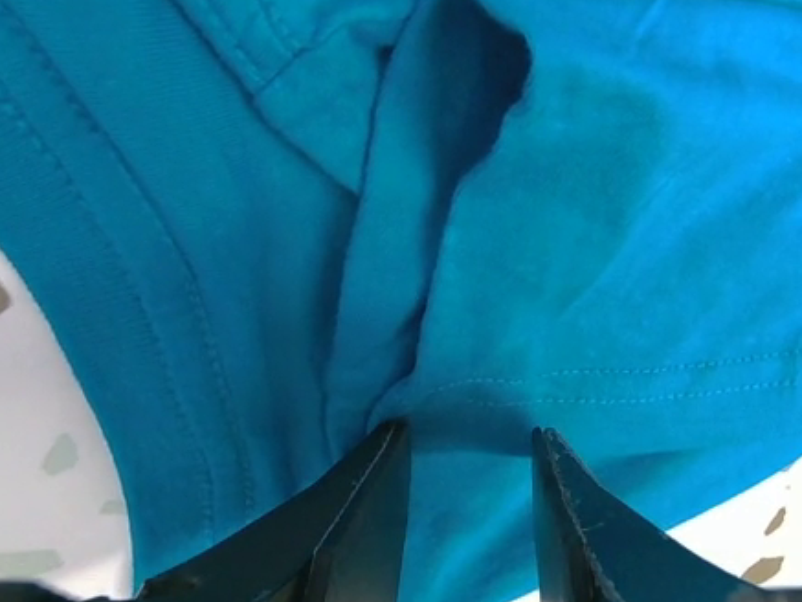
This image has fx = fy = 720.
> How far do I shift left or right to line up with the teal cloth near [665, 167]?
My estimate is 3.7 cm right.
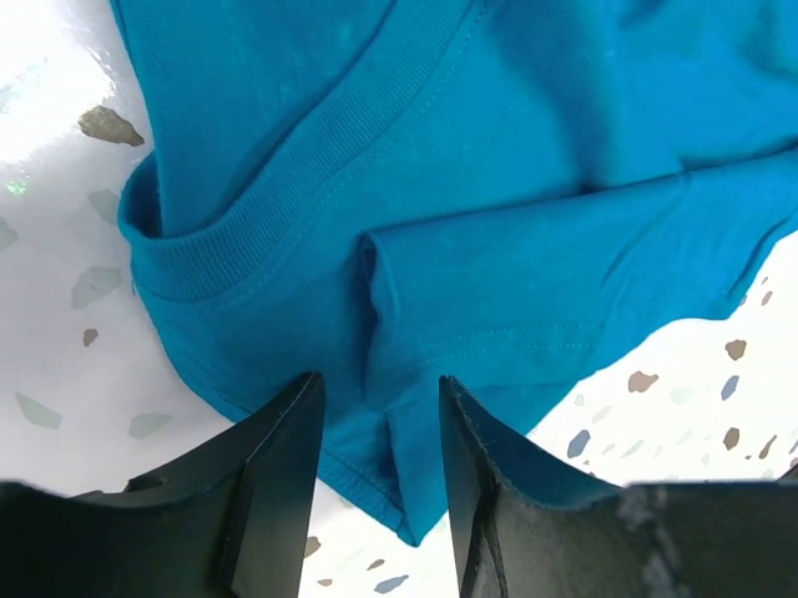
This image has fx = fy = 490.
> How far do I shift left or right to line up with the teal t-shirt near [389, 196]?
My estimate is 0.4 cm right.
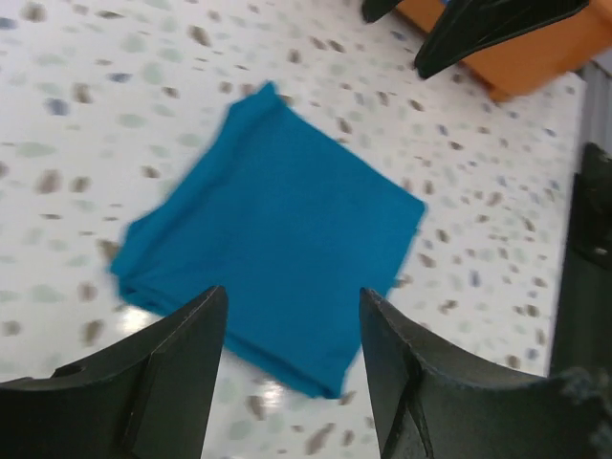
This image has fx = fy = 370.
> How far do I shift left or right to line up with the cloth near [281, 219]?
My estimate is 1.9 cm left.
